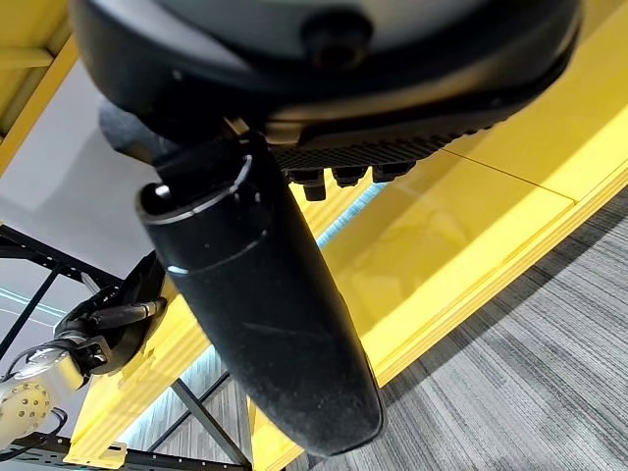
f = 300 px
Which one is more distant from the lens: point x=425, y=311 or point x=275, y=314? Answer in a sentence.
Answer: The farther one is point x=425, y=311.
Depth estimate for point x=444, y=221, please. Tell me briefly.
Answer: 0.646 metres or so.
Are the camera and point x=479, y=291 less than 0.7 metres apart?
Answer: yes
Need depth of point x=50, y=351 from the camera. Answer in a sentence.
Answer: The camera is 0.379 metres from point x=50, y=351.
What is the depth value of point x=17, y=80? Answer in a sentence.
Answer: I'd say 0.523 metres.
